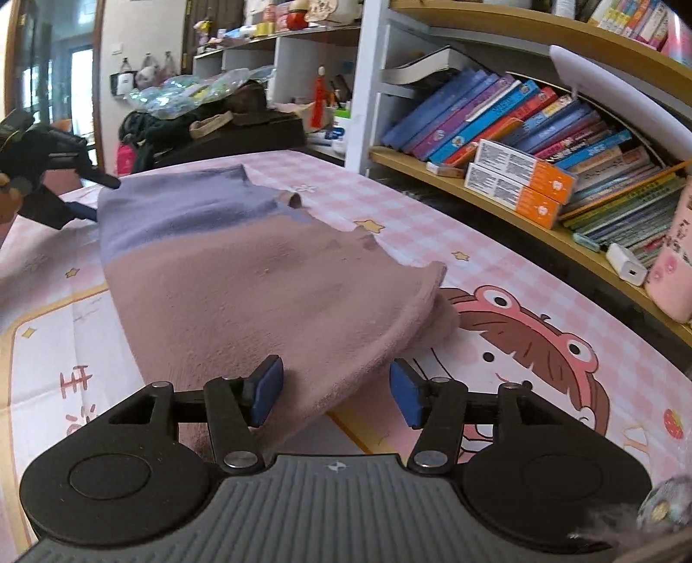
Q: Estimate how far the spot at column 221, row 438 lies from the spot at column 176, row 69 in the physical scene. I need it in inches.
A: 112.2 inches or so.
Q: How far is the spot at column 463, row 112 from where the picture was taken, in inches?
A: Somewhere near 17.5 inches.
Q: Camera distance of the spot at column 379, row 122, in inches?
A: It's roughly 21.6 inches from the lens.
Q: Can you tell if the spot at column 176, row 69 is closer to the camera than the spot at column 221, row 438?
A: No.
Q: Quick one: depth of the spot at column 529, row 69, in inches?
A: 14.3 inches from the camera.
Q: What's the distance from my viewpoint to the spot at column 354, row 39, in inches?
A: 25.6 inches.
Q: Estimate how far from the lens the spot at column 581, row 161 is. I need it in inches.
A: 12.7 inches or so.
